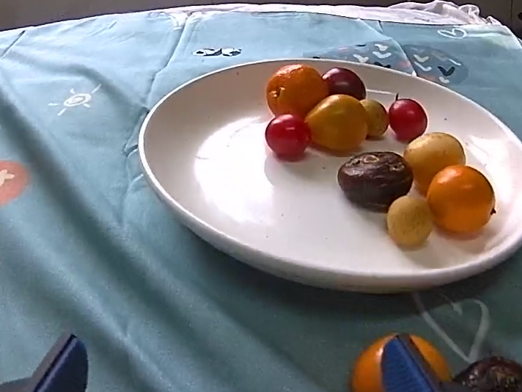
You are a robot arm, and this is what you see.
Input: If a sideways scanning beam hits the round red cherry tomato seen at (287, 134) after the orange fruit seen at (458, 194), is it travelling toward the right or left?
Output: left
Input: If a text caption were centered exactly between the round red cherry tomato seen at (287, 134) and the orange fruit seen at (458, 194), on which side of the caption would the round red cherry tomato seen at (287, 134) be: left or right?
Output: left
Input: Suppose the image is a map with north at the top. Is the round red cherry tomato seen at (287, 134) north of the orange fruit seen at (458, 194)?
Output: yes
Input: If you slide a sheet of paper down over the printed photo from its top edge, which of the round red cherry tomato seen at (287, 134) or the orange fruit seen at (458, 194) gets hidden first?
Output: the round red cherry tomato
